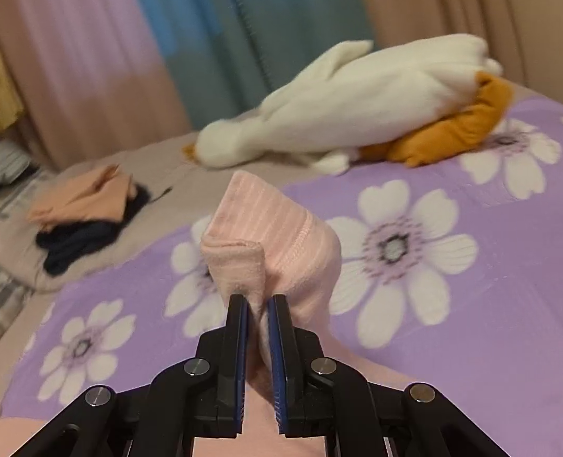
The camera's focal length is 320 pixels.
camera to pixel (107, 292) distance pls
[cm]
approximately 63.0 centimetres
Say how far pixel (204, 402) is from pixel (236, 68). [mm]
approximately 1258 millimetres
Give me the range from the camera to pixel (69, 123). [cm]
approximately 124.5 centimetres
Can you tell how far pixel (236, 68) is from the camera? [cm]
approximately 113.1 centimetres
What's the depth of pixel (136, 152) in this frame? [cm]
approximately 121.0 centimetres
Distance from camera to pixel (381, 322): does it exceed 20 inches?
no
